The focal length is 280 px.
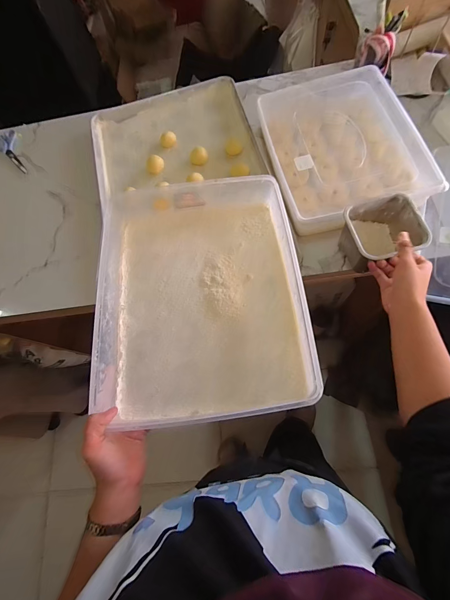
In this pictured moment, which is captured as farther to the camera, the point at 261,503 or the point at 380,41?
the point at 380,41

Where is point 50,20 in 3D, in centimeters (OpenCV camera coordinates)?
(-70.6, -113.1, 113.4)

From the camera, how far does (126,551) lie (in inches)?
9.06

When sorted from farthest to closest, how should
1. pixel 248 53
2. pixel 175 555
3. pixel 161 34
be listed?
pixel 161 34 > pixel 248 53 > pixel 175 555

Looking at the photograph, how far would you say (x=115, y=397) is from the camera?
1.276ft

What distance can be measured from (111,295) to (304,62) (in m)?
1.282

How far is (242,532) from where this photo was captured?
0.223 metres

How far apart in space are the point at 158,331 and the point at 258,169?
45.7 cm

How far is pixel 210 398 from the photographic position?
386 mm

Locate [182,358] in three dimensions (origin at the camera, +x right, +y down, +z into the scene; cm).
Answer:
(-6.3, 8.6, 41.0)

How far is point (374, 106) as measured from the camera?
2.031 ft

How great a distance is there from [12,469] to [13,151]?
133.0cm

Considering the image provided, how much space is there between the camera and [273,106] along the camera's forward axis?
623mm

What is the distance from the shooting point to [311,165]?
1.887 feet

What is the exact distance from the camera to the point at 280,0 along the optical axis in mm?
1506

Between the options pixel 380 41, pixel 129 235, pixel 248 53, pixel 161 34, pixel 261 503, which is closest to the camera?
pixel 261 503

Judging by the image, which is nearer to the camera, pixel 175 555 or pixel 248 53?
pixel 175 555

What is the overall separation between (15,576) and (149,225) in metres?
1.594

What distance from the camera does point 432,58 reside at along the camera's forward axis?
1.954ft

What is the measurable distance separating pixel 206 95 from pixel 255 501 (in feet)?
2.864

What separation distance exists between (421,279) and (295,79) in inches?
25.50

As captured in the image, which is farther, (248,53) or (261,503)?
(248,53)

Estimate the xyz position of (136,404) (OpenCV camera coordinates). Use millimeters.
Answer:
(-126, 149, 398)
